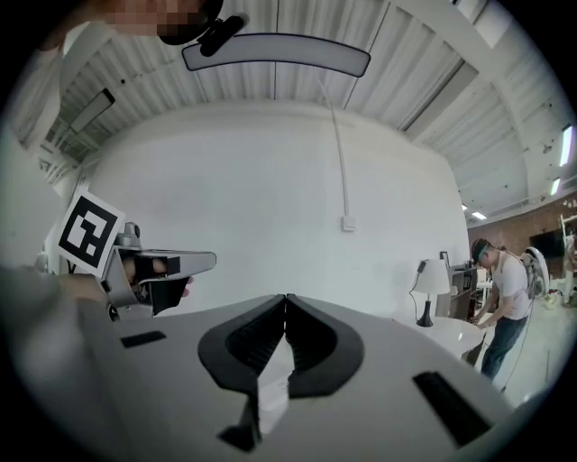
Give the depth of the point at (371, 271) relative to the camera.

30.3 inches.

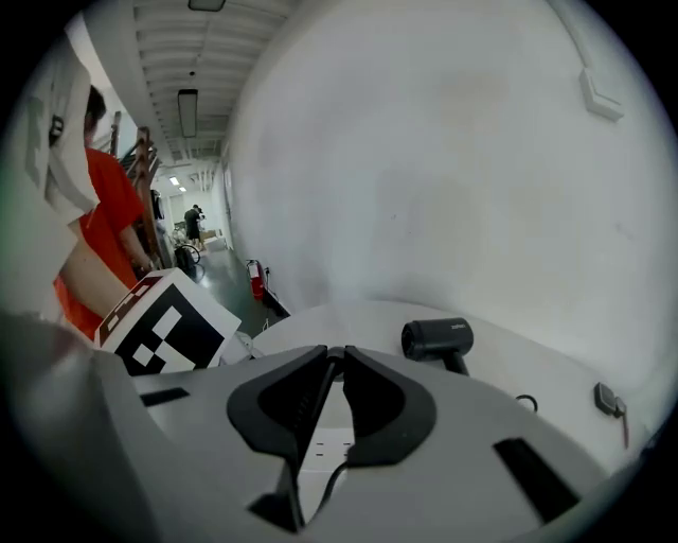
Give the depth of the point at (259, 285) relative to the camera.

70.0 inches.

